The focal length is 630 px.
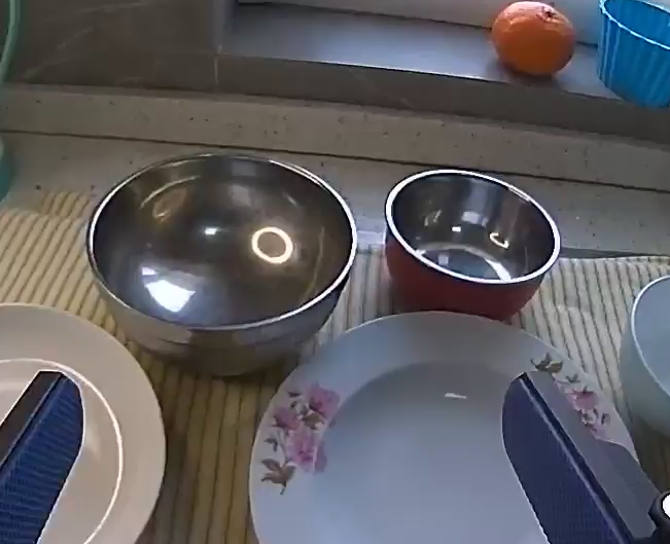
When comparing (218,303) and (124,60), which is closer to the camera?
(218,303)

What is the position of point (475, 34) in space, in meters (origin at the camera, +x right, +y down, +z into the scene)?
(0.141, -0.229, 0.578)

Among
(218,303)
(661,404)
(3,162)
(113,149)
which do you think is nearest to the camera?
(661,404)

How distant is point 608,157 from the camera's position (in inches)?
21.71

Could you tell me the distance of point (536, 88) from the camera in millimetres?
522

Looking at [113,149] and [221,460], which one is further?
[113,149]

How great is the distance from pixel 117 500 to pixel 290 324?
0.395 feet

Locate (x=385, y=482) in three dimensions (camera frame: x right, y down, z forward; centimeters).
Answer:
(2.7, 11.0, 31.6)

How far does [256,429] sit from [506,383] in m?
0.146

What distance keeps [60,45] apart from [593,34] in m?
0.529

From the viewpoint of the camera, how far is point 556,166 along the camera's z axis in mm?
560

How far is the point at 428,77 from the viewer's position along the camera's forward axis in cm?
51.8

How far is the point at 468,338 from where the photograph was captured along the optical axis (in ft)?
1.189

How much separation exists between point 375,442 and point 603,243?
0.303m

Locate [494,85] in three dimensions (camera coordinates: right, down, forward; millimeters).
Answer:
(140, -158, 520)

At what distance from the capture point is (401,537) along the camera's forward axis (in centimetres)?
29.7

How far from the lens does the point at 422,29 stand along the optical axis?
573 millimetres

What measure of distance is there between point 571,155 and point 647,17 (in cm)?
17.4

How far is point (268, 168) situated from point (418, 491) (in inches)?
8.21

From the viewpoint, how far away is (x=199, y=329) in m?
0.294

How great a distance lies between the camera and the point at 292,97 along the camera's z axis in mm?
533

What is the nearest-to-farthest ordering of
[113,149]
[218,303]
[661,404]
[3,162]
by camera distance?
[661,404], [218,303], [3,162], [113,149]

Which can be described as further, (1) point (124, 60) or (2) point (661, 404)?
(1) point (124, 60)
